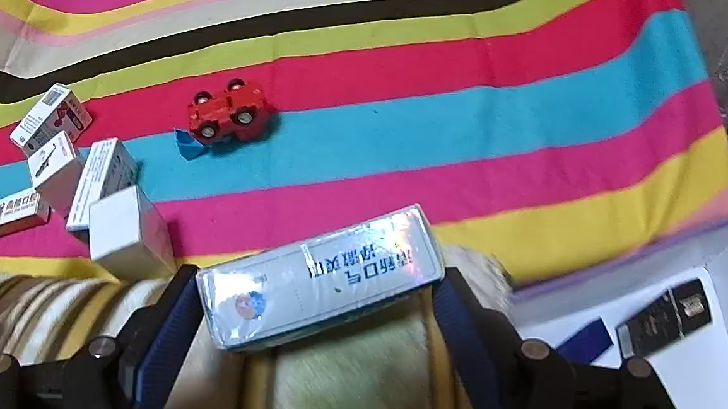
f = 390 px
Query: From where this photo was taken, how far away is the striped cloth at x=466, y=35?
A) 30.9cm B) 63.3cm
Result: A
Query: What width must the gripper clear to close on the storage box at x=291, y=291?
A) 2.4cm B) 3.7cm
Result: A
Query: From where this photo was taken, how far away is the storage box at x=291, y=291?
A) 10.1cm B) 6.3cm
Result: A
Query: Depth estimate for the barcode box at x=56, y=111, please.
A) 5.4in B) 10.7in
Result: B
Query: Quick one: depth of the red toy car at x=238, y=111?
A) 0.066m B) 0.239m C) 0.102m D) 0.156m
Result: B
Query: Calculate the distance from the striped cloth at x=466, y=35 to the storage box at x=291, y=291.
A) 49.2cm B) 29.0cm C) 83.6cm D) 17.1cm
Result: B
